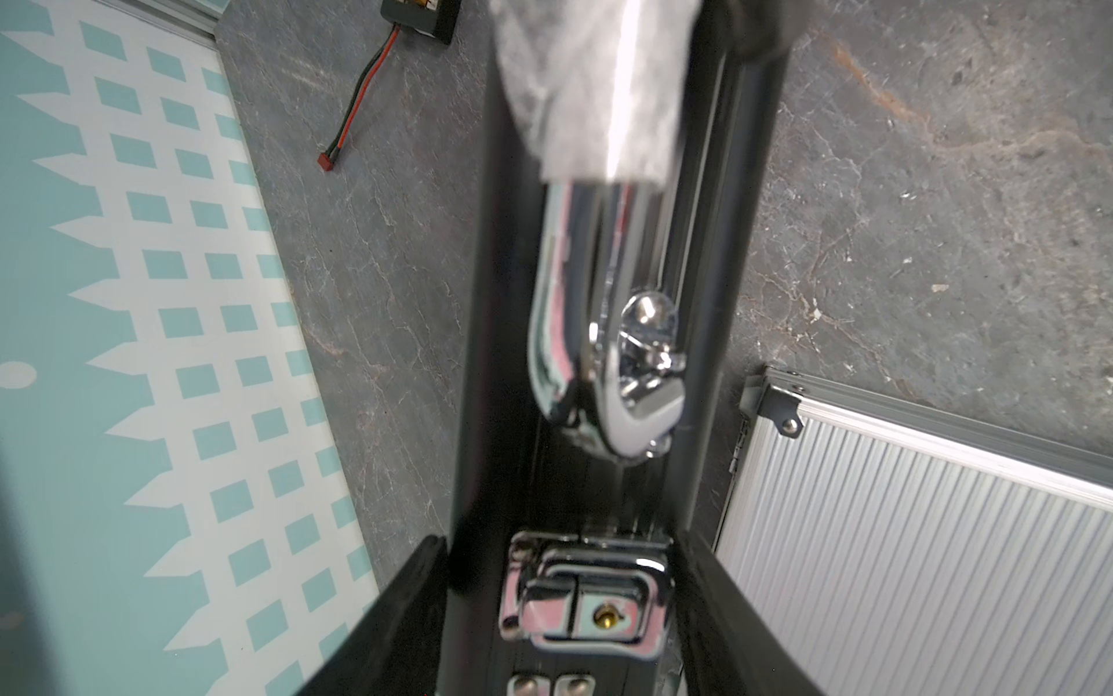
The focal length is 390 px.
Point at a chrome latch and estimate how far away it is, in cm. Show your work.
Position in the image: (589, 588)
Opposite edges: (504, 587), (670, 602)
Size in pixels = √((670 − 504)² + (602 − 587)²) = 167 px
Physical size ≈ 3.6 cm
Distance = focal length × physical size ÷ size in pixels = 390 × 3.6 ÷ 167 = 8.4 cm
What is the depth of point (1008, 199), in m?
0.187
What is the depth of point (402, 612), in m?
0.070
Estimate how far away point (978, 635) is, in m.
0.162
